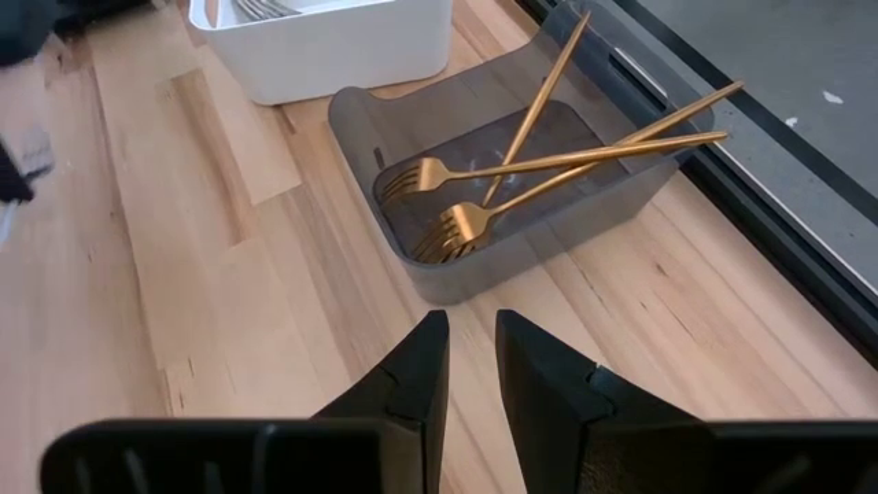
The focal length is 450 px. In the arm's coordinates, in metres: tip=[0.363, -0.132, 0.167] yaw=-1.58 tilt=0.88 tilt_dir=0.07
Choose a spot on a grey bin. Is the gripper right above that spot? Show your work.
Grey bin: pixel (590, 206)
Spot straight below the gripper: (480, 427)
Gap right in the picture ≈ 0.066 m
Gap up in the picture ≈ 0.106 m
Picture right, in the arm's axes = (cos(yaw), sin(yaw)) = (cos(-1.58), sin(-1.58)) = (-0.009, -1.000)
Picture up, in the arm's axes = (-sin(yaw), cos(yaw)) = (1.000, -0.009)
Move = gap right × picture right + gap up × picture up = 0.066 × (-0.009, -1.000) + 0.106 × (1.000, -0.009) = (0.105, -0.067) m
Goal = tip + move = (0.363, -0.132) + (0.105, -0.067) = (0.468, -0.199) m
Distance to move = √(0.105² + (-0.067)²) = 0.125 m
Lined up (within 0.02 m)? 0.125 ≥ 0.02, so no
